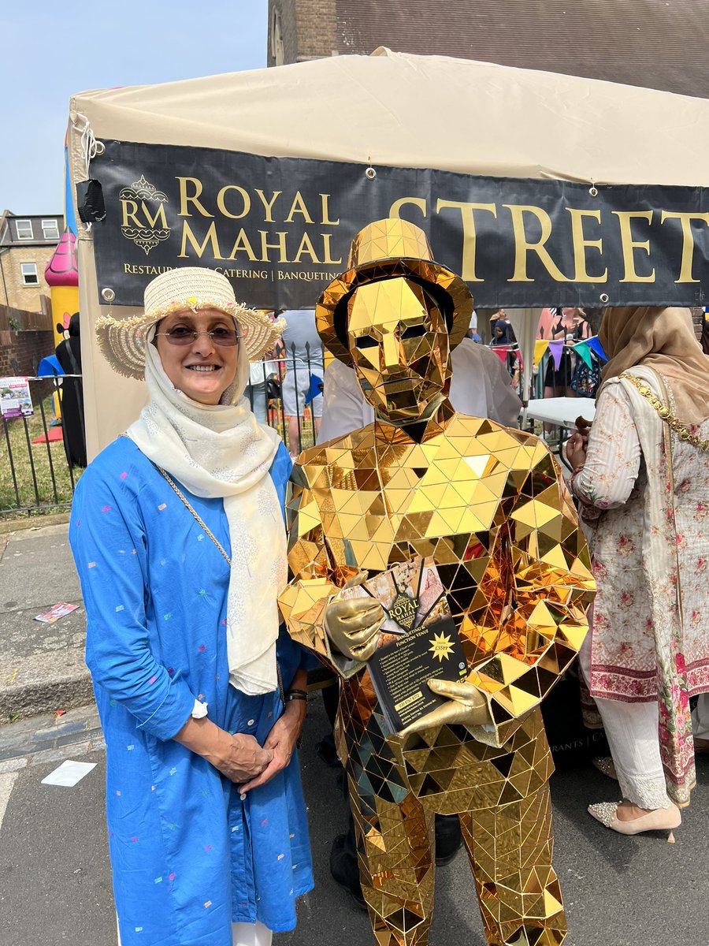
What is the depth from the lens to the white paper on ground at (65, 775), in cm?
308.2
